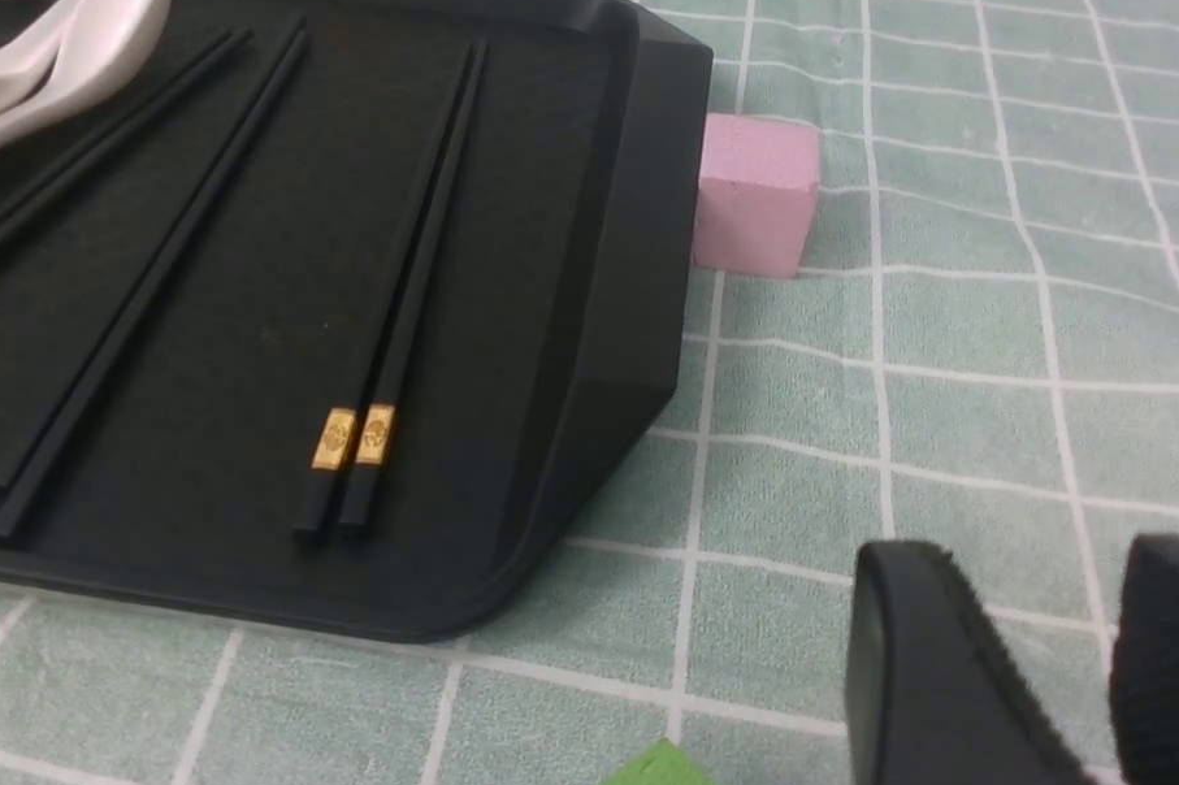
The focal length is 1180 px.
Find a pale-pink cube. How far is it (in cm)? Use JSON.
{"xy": [757, 195], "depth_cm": 35.3}
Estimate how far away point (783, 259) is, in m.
0.368
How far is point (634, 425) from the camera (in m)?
0.278
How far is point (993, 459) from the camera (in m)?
0.315
